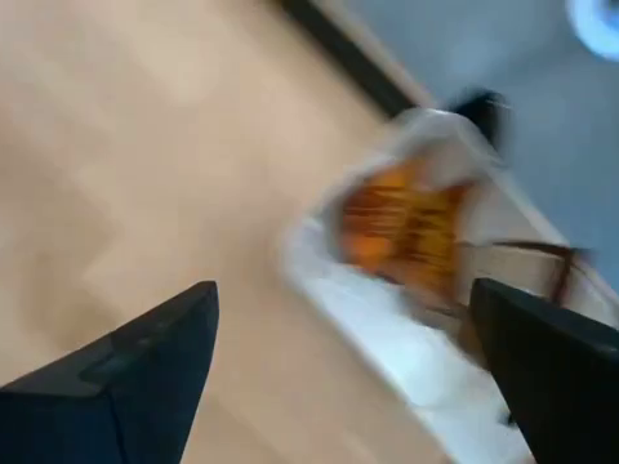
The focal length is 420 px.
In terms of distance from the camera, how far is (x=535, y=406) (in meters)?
0.083

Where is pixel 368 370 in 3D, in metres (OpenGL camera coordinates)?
(0.045, -0.106, -0.322)

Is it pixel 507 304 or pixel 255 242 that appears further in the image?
pixel 255 242

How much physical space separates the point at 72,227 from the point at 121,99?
0.316ft

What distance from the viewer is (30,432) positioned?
44 millimetres

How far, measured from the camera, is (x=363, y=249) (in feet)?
0.808

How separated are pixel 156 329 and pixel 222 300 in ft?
0.765

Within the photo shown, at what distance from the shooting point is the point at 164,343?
0.074m

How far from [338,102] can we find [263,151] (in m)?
0.069

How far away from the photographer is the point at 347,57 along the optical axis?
313mm

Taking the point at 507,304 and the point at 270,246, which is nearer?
the point at 507,304

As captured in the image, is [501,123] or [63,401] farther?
[501,123]

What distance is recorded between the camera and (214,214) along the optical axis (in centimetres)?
30.5

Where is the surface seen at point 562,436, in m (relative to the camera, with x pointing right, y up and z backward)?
(0.046, -0.037, -0.076)

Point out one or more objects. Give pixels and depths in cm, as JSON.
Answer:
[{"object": "packets", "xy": [406, 239], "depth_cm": 22.5}]

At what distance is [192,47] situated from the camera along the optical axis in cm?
30.5

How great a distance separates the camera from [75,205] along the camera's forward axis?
28.9 centimetres

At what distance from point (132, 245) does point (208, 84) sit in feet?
0.423
